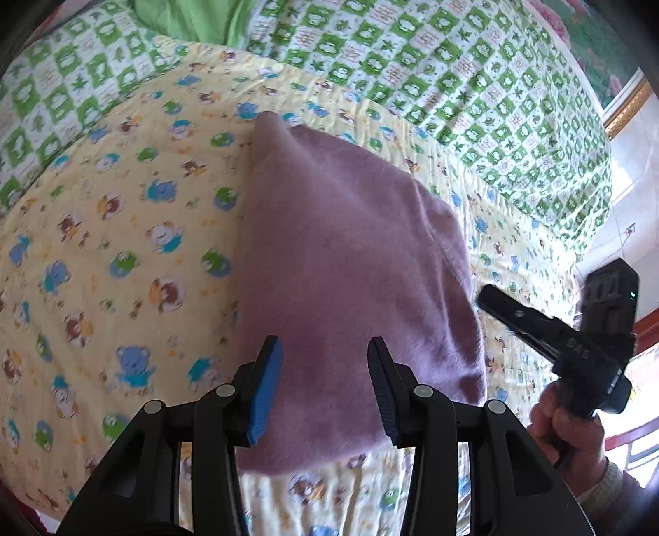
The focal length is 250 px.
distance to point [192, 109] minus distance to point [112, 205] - 2.2 in
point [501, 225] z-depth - 16.9 in
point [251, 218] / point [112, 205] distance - 6.1 in
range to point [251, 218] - 7.0 in
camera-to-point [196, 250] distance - 7.9 in
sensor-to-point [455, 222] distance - 10.8 in
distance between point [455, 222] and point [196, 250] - 11.2 in
